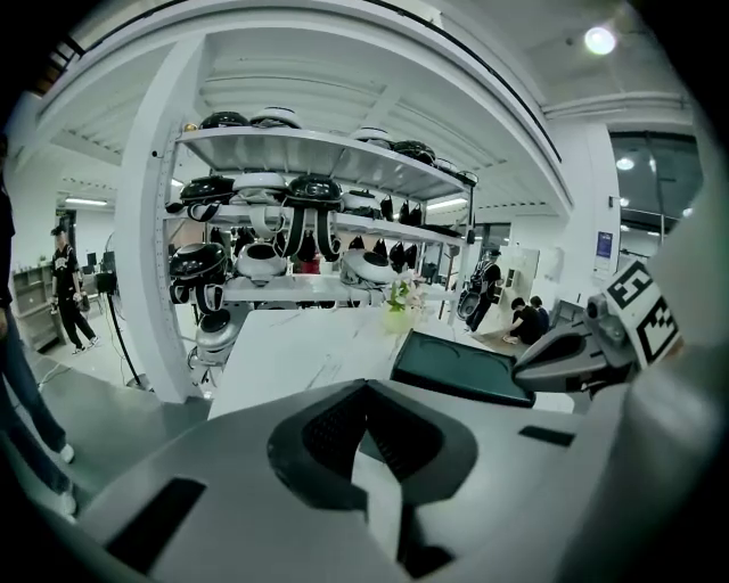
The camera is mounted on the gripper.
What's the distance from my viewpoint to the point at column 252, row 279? roughly 32.6in
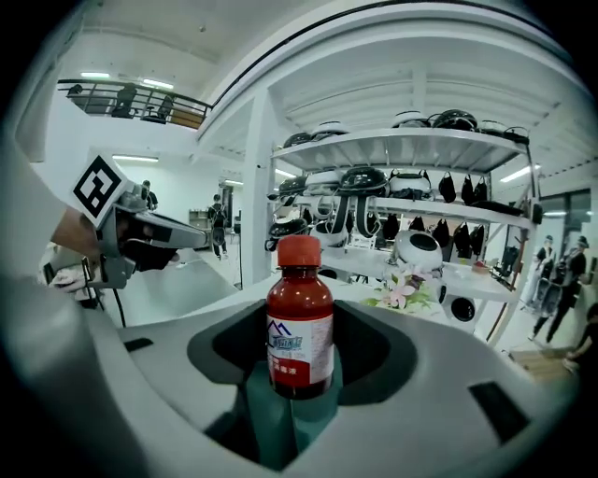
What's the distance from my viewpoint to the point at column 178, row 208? roughly 136.2in
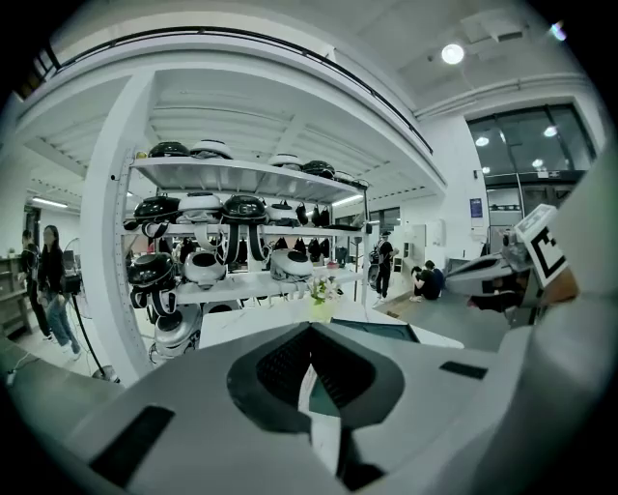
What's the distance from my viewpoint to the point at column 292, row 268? roughly 44.5in
